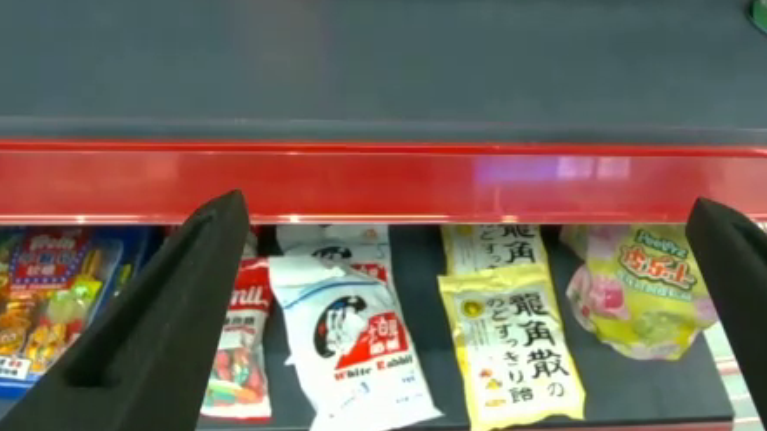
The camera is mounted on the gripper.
Were the yellow bag at pixel (524, 388) exchanged with an item placed at the very middle of the picture, in which direction, left or right, would the yellow bag at pixel (524, 388) be carried?
Left
In standard image coordinates, is the x value of the yellow bag at pixel (524, 388) less than half the image width?
No
